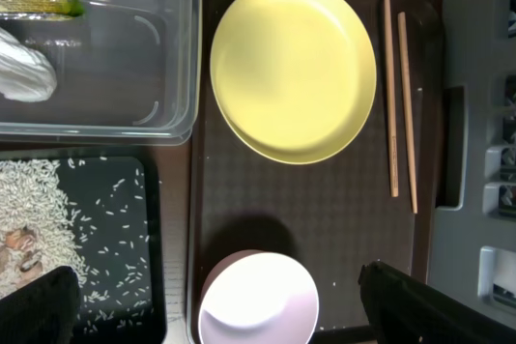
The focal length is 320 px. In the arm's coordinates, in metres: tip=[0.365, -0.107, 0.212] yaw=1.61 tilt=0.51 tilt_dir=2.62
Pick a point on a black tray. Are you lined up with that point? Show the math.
Black tray: pixel (316, 213)
Going straight down, the gripper lands at: (152, 198)
Error right in the picture ≈ 0.180 m
Error up in the picture ≈ -0.021 m
Picture right, in the arm's axes = (cos(yaw), sin(yaw)) = (cos(1.61), sin(1.61)) = (-0.039, 0.999)
Picture up, in the arm's axes = (-sin(yaw), cos(yaw)) = (-0.999, -0.039)
Move = error right × picture right + error up × picture up = 0.180 × (-0.039, 0.999) + (-0.021) × (-0.999, -0.039) = (0.014, 0.181) m
New position = tip + move = (0.365, -0.107) + (0.014, 0.181) = (0.379, 0.074) m
Length of the move = √(0.014² + 0.181²) = 0.182 m
Lined up (within 0.02 m)? 0.182 ≥ 0.02, so no
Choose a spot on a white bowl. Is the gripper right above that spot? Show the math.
White bowl: pixel (260, 301)
Going straight down, the gripper lands at: (152, 198)
Error right in the picture ≈ 0.112 m
Error up in the picture ≈ -0.112 m
Picture right, in the arm's axes = (cos(yaw), sin(yaw)) = (cos(1.61), sin(1.61)) = (-0.039, 0.999)
Picture up, in the arm's axes = (-sin(yaw), cos(yaw)) = (-0.999, -0.039)
Move = error right × picture right + error up × picture up = 0.112 × (-0.039, 0.999) + (-0.112) × (-0.999, -0.039) = (0.108, 0.116) m
New position = tip + move = (0.365, -0.107) + (0.108, 0.116) = (0.473, 0.009) m
Length of the move = √(0.108² + 0.116²) = 0.158 m
Lined up (within 0.02 m)? 0.158 ≥ 0.02, so no
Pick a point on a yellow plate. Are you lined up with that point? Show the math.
Yellow plate: pixel (293, 59)
Going straight down, the gripper lands at: (152, 198)
Error right in the picture ≈ 0.147 m
Error up in the picture ≈ 0.144 m
Picture right, in the arm's axes = (cos(yaw), sin(yaw)) = (cos(1.61), sin(1.61)) = (-0.039, 0.999)
Picture up, in the arm's axes = (-sin(yaw), cos(yaw)) = (-0.999, -0.039)
Move = error right × picture right + error up × picture up = 0.147 × (-0.039, 0.999) + 0.144 × (-0.999, -0.039) = (-0.150, 0.141) m
New position = tip + move = (0.365, -0.107) + (-0.150, 0.141) = (0.215, 0.034) m
Length of the move = √((-0.150)² + 0.141²) = 0.206 m
Lined up (within 0.02 m)? 0.206 ≥ 0.02, so no
